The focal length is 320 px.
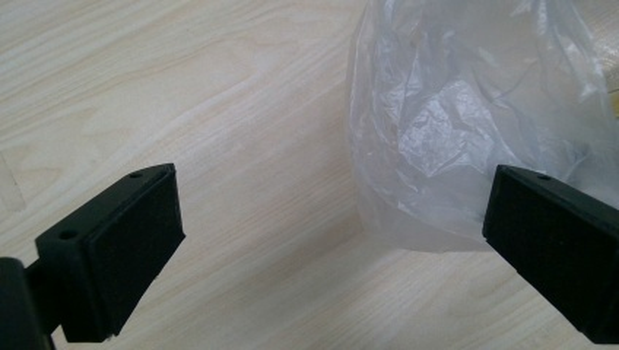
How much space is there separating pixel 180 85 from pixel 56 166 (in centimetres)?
7.8

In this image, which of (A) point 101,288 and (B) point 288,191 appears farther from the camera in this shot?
(B) point 288,191

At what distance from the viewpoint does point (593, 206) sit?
0.07 meters

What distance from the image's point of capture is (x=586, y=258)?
6.5cm

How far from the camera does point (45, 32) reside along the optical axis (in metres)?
0.18

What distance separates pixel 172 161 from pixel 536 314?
19.8cm

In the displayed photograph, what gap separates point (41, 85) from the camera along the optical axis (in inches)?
6.88

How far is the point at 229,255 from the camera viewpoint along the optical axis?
0.16 meters

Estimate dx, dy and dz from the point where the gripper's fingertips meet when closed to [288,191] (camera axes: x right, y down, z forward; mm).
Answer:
(-21, 1, 50)

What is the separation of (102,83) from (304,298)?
0.16m

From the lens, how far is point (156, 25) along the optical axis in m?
0.18

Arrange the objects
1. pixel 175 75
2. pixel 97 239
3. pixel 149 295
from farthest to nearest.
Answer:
pixel 175 75, pixel 149 295, pixel 97 239

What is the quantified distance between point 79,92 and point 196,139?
72 millimetres

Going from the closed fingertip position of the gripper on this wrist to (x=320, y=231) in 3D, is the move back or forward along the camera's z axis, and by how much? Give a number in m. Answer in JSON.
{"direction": "forward", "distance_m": 0.047}

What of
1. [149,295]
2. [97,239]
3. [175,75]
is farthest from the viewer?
[175,75]

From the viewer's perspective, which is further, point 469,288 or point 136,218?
point 469,288

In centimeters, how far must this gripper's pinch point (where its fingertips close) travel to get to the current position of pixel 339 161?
5.6

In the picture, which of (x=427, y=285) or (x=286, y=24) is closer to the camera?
(x=427, y=285)

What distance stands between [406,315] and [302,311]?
0.05 metres

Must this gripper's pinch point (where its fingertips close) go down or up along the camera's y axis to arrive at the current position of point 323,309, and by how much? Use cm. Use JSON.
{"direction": "down", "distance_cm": 5.8}

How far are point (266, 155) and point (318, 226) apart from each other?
0.152 feet

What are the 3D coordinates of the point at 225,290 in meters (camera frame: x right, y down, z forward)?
(-0.041, 0.057, 0.155)

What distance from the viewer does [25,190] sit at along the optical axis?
16.4 centimetres

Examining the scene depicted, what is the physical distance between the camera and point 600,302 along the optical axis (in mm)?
63

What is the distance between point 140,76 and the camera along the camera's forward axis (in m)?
0.18

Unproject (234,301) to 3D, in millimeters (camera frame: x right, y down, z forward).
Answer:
(-37, 62, 154)

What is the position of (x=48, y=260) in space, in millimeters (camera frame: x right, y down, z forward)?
(-47, 15, 57)
